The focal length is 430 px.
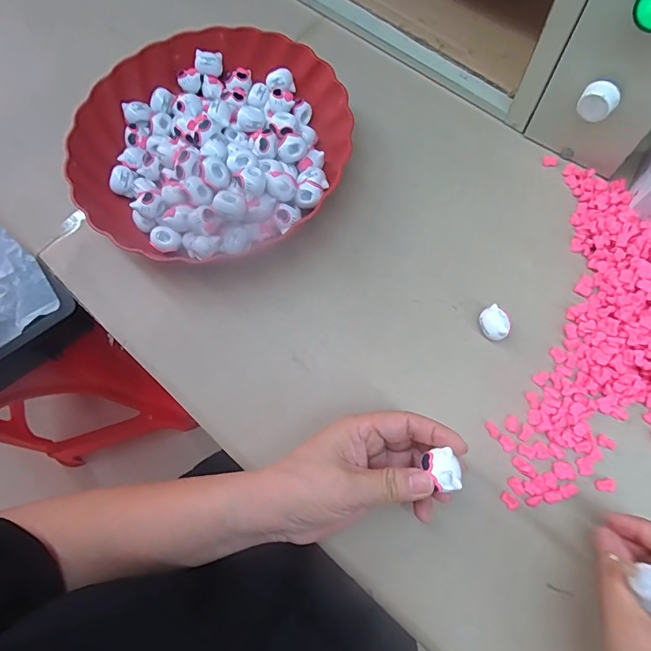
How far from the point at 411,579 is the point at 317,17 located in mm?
545

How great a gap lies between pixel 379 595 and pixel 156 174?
15.50 inches

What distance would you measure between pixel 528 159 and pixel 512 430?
249mm

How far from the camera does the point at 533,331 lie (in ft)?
1.125

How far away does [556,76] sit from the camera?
1.133 feet

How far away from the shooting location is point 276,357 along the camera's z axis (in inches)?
13.78

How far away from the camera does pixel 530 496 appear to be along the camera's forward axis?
11.80 inches

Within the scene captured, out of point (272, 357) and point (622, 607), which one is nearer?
point (622, 607)

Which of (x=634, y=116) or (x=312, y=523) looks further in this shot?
(x=634, y=116)

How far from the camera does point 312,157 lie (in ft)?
1.264

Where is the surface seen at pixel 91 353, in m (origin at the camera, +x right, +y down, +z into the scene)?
(-0.399, 0.048, 0.730)

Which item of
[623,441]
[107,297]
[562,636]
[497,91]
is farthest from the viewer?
[497,91]

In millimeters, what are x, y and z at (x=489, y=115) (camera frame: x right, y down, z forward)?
(156, -201, 409)

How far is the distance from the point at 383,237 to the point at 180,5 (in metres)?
0.538

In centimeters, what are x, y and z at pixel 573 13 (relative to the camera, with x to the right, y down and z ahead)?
(17.6, -22.1, 30.4)

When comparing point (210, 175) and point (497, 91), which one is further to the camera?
point (497, 91)

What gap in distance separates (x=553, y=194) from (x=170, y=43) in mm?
391

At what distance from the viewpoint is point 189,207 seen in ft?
1.158

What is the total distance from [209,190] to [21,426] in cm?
93.5

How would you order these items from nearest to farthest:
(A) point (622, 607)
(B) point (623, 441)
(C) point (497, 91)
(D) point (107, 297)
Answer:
(A) point (622, 607) → (B) point (623, 441) → (D) point (107, 297) → (C) point (497, 91)

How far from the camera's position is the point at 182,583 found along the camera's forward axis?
27.1 cm

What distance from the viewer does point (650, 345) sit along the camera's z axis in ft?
1.029

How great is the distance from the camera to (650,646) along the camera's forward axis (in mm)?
215
